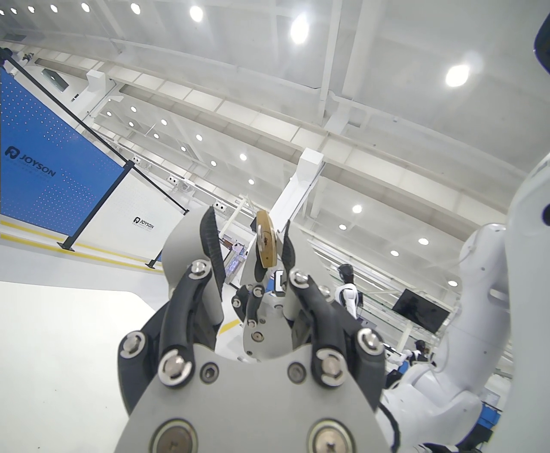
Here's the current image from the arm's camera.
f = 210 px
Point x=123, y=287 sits 2.14 metres from the camera.
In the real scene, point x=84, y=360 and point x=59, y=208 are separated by 2.27 metres, point to point.
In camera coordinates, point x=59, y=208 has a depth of 1.86 metres.
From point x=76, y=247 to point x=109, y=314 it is 2.37 metres.
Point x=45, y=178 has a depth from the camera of 1.65 metres.
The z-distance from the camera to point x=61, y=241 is 2.03 metres.
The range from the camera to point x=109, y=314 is 0.49 metres.
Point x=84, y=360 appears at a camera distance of 0.32 metres.
